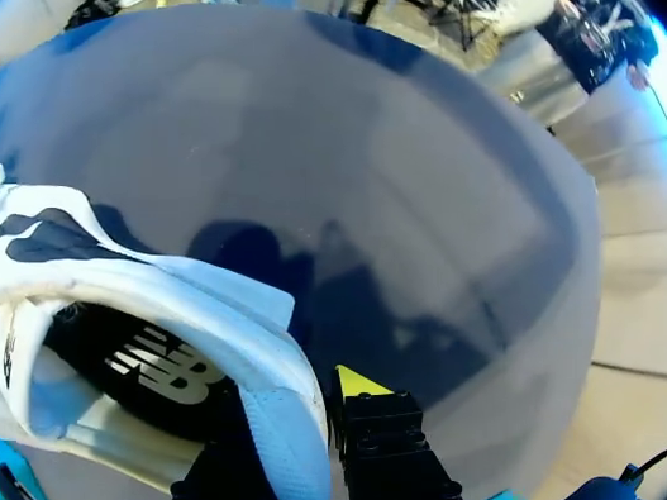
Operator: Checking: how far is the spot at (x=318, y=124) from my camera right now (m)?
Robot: 0.215
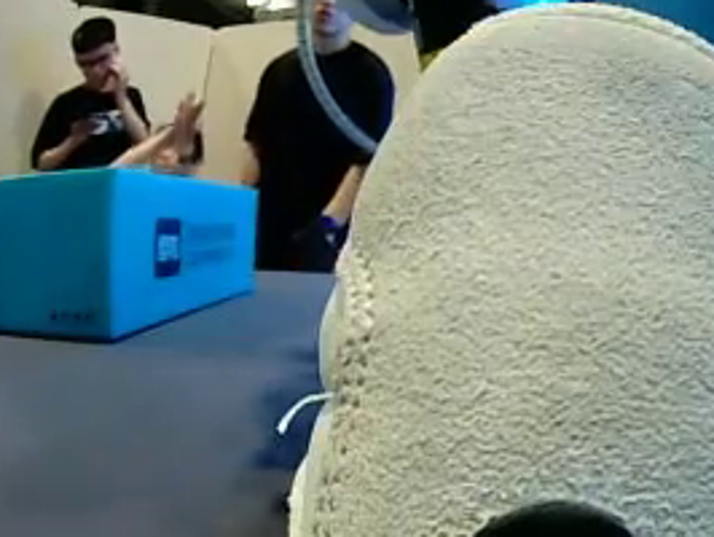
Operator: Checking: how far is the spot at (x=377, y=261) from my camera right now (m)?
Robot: 0.086
